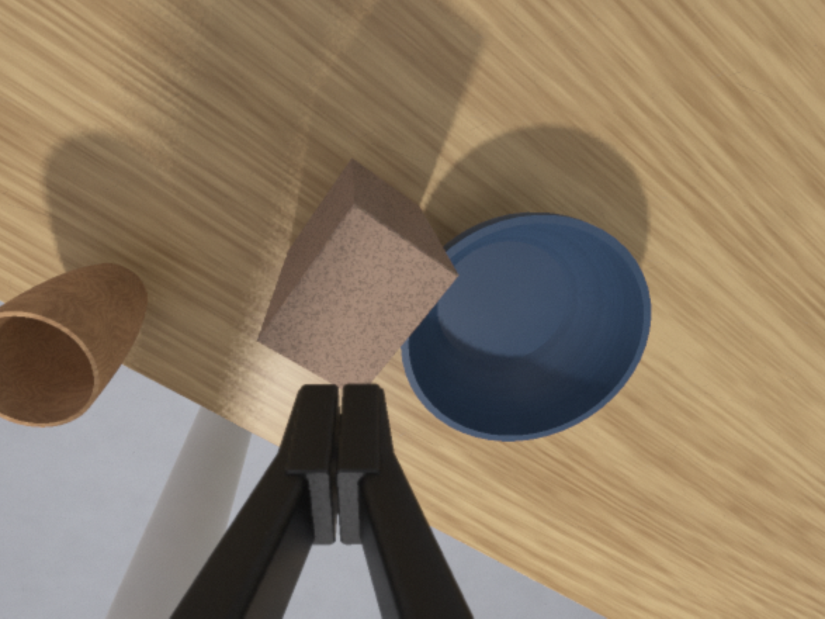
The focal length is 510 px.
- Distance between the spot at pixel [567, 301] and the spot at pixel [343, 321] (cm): 20
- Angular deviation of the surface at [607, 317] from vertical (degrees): 29
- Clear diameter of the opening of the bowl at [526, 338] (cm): 14
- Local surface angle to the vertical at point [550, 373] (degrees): 37
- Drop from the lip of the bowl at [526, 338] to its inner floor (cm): 5
